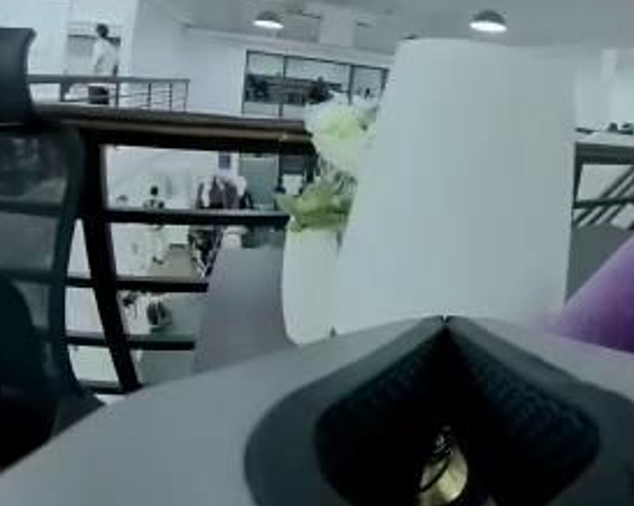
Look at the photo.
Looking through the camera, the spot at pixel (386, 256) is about 18.0 cm away.
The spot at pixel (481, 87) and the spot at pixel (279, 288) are 55.7 cm apart.
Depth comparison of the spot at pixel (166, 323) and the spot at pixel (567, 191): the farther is the spot at pixel (166, 323).
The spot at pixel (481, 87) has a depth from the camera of 13.7 cm.
